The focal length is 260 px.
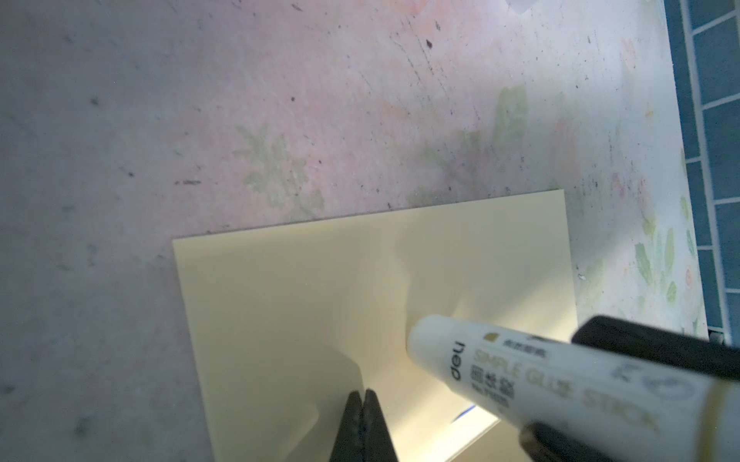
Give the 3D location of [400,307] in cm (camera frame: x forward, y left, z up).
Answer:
(10.9, -1.7, -2.2)

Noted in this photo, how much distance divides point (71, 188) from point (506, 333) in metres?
0.122

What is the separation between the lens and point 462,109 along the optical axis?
0.134 meters

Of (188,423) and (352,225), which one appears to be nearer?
(188,423)

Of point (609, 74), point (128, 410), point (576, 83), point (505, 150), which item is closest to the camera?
point (128, 410)

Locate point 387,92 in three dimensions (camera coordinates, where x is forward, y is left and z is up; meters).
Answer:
(0.111, -0.012, 0.064)

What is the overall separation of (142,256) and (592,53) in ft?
1.056

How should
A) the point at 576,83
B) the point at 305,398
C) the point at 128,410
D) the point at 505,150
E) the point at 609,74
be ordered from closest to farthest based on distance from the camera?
the point at 128,410
the point at 305,398
the point at 505,150
the point at 576,83
the point at 609,74

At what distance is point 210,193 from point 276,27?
6.0 centimetres

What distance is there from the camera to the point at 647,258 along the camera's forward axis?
0.841 feet

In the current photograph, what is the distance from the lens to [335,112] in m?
0.099

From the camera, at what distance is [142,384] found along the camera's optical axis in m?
0.069

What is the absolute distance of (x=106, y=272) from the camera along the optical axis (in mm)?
67

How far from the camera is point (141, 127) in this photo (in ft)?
0.234

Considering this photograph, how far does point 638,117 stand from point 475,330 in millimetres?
325

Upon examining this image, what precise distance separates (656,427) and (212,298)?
10.3cm

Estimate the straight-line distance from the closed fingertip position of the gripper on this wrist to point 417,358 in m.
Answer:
0.028

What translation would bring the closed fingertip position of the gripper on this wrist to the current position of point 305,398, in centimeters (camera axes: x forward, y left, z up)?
(-0.4, 1.8, 0.4)

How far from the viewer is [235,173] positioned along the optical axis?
8.2 centimetres

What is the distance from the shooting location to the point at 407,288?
111mm

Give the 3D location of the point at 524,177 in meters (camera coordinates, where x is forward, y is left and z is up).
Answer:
(0.158, -0.101, 0.043)

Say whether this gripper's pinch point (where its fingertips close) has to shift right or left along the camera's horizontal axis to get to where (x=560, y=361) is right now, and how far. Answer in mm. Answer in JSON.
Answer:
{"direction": "right", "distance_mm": 48}

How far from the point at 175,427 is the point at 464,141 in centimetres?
15.7

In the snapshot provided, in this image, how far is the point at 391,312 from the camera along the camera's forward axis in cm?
10.7

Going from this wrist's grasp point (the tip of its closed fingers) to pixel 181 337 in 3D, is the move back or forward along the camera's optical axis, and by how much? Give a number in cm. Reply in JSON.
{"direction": "back", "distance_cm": 2.0}

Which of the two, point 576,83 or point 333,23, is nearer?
point 333,23

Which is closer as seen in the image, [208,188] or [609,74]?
[208,188]
